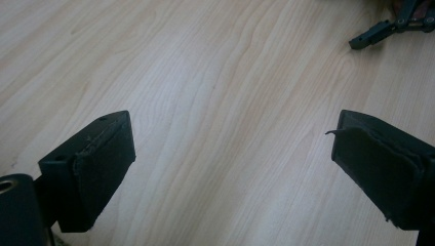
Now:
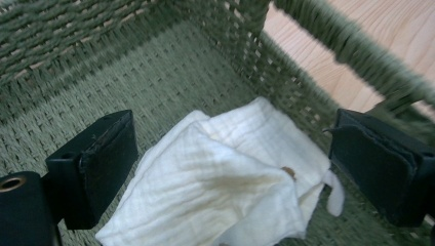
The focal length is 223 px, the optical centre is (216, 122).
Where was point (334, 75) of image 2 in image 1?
hidden
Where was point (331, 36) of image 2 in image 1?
out of view
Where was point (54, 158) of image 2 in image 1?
on the gripper
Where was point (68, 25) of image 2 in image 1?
out of view
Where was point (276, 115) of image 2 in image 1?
out of view
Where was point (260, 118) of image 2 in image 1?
out of view
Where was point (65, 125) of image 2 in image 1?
out of view
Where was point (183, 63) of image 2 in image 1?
out of view
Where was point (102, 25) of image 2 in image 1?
out of view
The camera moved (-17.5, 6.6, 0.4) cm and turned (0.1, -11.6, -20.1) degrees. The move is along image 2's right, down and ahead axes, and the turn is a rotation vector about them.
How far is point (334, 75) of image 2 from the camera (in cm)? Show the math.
In image 1: hidden, so can't triangulate
Estimated depth ~ 22.0 cm
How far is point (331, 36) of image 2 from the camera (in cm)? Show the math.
In image 1: out of view, so can't triangulate
Estimated depth ~ 10.0 cm
